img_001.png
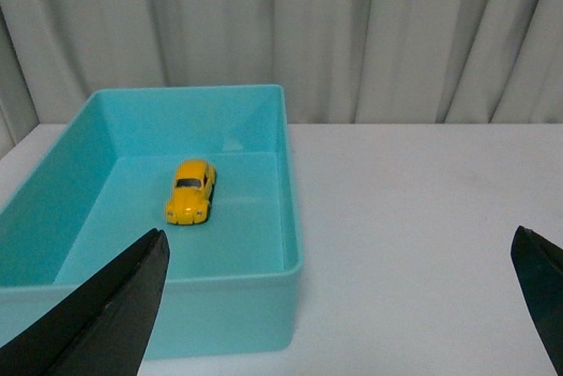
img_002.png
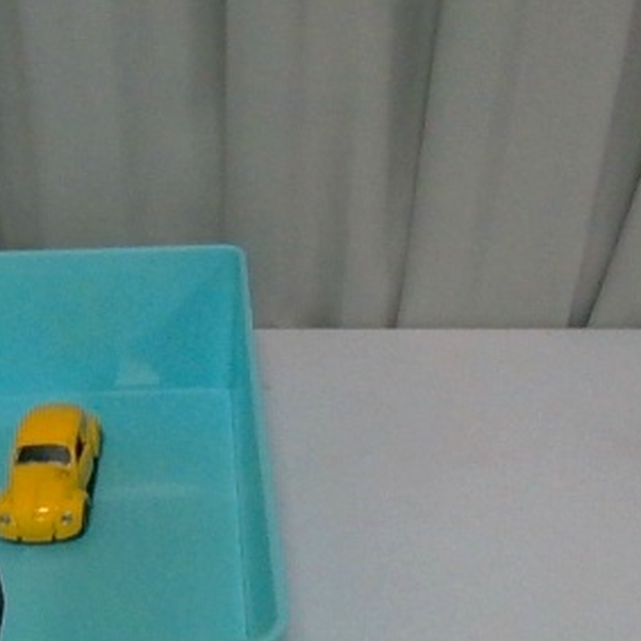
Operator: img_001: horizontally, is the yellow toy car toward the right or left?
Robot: left
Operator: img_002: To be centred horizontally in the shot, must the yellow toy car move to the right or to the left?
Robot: right
